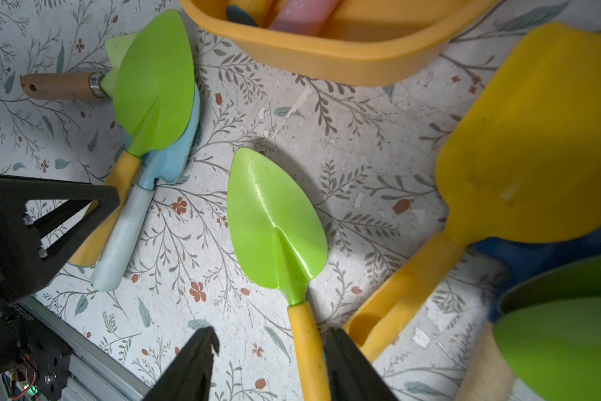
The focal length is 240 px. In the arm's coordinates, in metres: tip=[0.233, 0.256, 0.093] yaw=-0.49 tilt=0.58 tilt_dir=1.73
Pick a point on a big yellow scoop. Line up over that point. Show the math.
Big yellow scoop: pixel (535, 146)
Where the gripper would land: (315, 279)
Error right in the picture ≈ 0.114 m
Error up in the picture ≈ 0.079 m
Picture right, in the arm's axes = (cos(yaw), sin(yaw)) = (cos(-0.49), sin(-0.49)) = (0.882, -0.471)
Picture up, in the arm's axes = (-sin(yaw), cos(yaw)) = (0.471, 0.882)
Move = error right × picture right + error up × picture up = 0.114 × (0.882, -0.471) + 0.079 × (0.471, 0.882) = (0.138, 0.016) m
Goal = tip + move = (0.233, 0.256) + (0.138, 0.016) = (0.371, 0.272) m
Length of the move = √(0.138² + 0.016²) = 0.139 m
Lined up before the move (within 0.02 m)? 0.139 ≥ 0.02, so no
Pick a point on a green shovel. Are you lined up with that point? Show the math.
Green shovel: pixel (274, 225)
Where the gripper would land: (315, 279)
Error right in the picture ≈ -0.030 m
Error up in the picture ≈ 0.036 m
Picture right, in the arm's axes = (cos(yaw), sin(yaw)) = (cos(-0.49), sin(-0.49)) = (0.882, -0.471)
Picture up, in the arm's axes = (-sin(yaw), cos(yaw)) = (0.471, 0.882)
Move = error right × picture right + error up × picture up = -0.030 × (0.882, -0.471) + 0.036 × (0.471, 0.882) = (-0.010, 0.046) m
Goal = tip + move = (0.233, 0.256) + (-0.010, 0.046) = (0.223, 0.302) m
Length of the move = √((-0.010)² + 0.046²) = 0.047 m
Lined up (within 0.02 m)? 0.047 ≥ 0.02, so no
